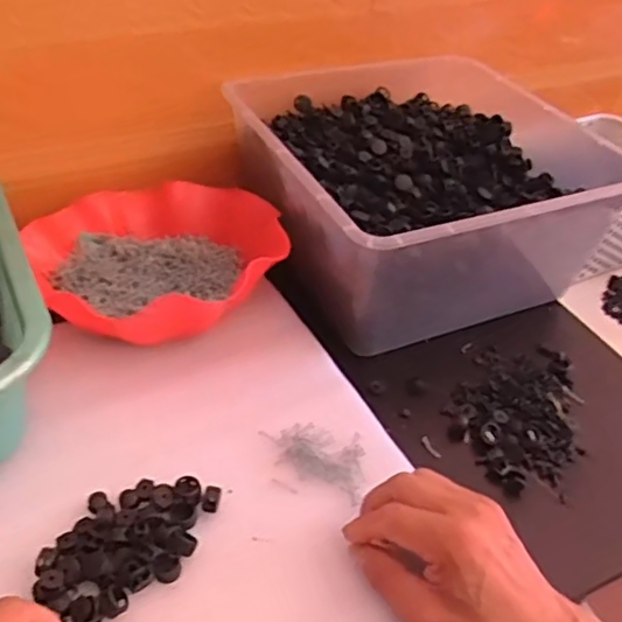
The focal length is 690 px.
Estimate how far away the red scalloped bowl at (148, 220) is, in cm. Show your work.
Edge pixels: (41, 293), (286, 232)
Actual span ≈ 22.2 cm
Apparent span = √((286 − 41)² + (293 − 232)²) = 252 px
Distance from the camera = focal length × actual span / apparent span = 690 × 22.2 / 252 = 60.8 cm
